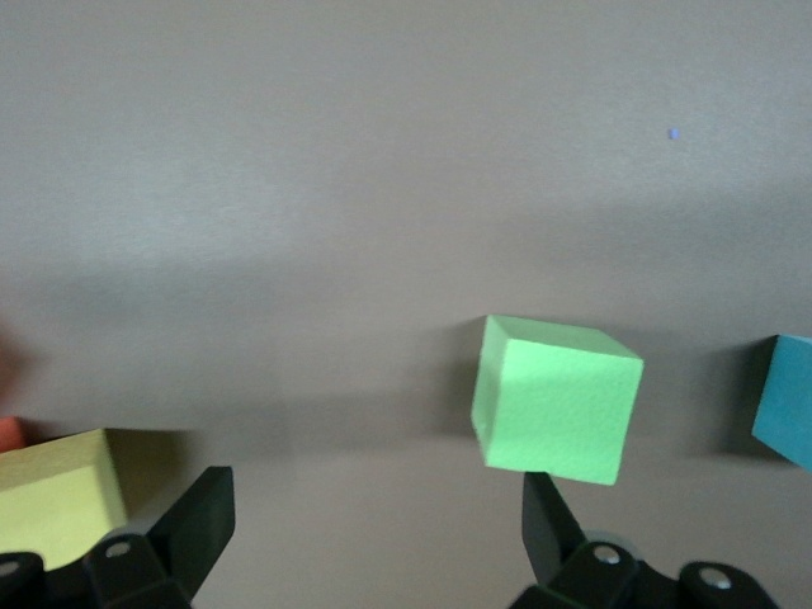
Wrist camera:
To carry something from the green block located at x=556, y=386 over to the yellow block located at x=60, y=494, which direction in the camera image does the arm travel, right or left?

left

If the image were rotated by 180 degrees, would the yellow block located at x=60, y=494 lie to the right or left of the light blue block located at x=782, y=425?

right

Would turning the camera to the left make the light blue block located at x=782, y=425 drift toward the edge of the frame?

yes

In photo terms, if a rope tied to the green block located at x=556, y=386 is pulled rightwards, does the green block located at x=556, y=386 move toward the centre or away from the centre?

away from the centre

